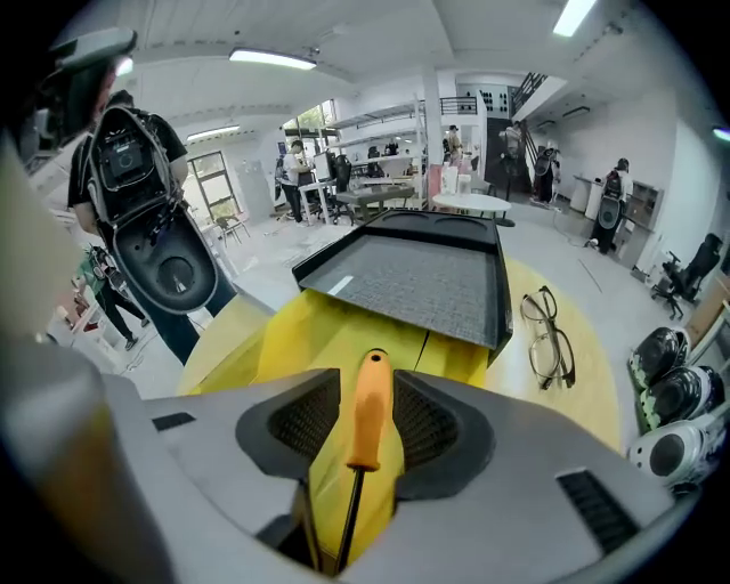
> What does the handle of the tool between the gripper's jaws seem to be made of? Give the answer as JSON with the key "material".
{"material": "plastic"}
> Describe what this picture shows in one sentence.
A fisheye view of a bright white room shows gripper jaws around an orange-handled screwdriver, with a dark tray and a pair of glasses on the table and several people in the background.
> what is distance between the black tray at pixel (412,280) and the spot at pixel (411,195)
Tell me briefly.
Roughly 1.70 metres in a straight line.
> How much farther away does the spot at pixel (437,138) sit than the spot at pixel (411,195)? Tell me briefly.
About 0.71 metres further away.
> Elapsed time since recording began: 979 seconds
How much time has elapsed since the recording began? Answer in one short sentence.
979 seconds have elapsed since the recording began.
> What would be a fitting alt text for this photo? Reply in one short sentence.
A gripper holds a tool above a round table in a busy workshop.
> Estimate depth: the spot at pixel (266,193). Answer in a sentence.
That's 5.11 metres.
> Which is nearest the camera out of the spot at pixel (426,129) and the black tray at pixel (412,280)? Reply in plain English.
The black tray at pixel (412,280), by the look of it.
